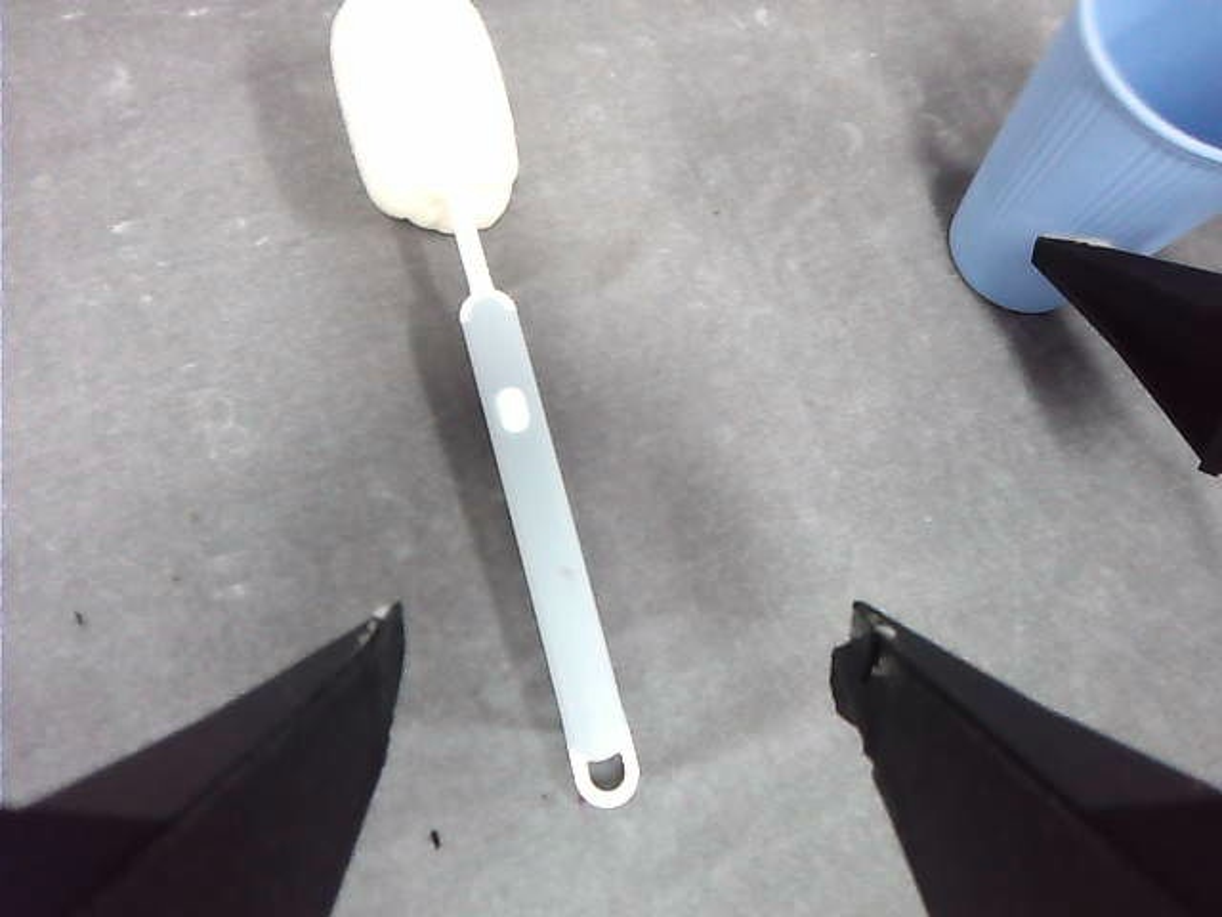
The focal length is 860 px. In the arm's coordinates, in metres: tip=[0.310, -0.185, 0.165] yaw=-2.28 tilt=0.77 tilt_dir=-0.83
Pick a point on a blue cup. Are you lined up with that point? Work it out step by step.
Blue cup: at (1104, 151)
Where the gripper would land if it went straight down: (576, 754)
Gap right in the image ≈ 0.148 m
Gap up in the image ≈ 0.160 m
Image right, in the arm's axes = (cos(yaw), sin(yaw)) = (cos(-2.28), sin(-2.28)) = (-0.651, -0.759)
Image up, in the arm's axes = (-sin(yaw), cos(yaw)) = (0.759, -0.651)
Move = gap right × image right + gap up × image up = 0.148 × (-0.651, -0.759) + 0.160 × (0.759, -0.651) = (0.025, -0.216) m
Goal = tip + move = (0.310, -0.185) + (0.025, -0.216) = (0.335, -0.401) m
Distance to move = √(0.025² + (-0.216)²) = 0.217 m
Lined up (within 0.02 m)? 0.217 ≥ 0.02, so no
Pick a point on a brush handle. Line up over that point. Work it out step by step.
Brush handle: at (548, 545)
Where the gripper would land if it went straight down: (576, 754)
Gap right in the image ≈ -0.010 m
Gap up in the image ≈ 0.060 m
Image right, in the arm's axes = (cos(yaw), sin(yaw)) = (cos(-2.28), sin(-2.28)) = (-0.651, -0.759)
Image up, in the arm's axes = (-sin(yaw), cos(yaw)) = (0.759, -0.651)
Move = gap right × image right + gap up × image up = -0.010 × (-0.651, -0.759) + 0.060 × (0.759, -0.651) = (0.052, -0.031) m
Goal = tip + move = (0.310, -0.185) + (0.052, -0.031) = (0.362, -0.216) m
Distance to move = √(0.052² + (-0.031)²) = 0.061 m
Lined up already (within 0.02 m)? 0.061 ≥ 0.02, so no
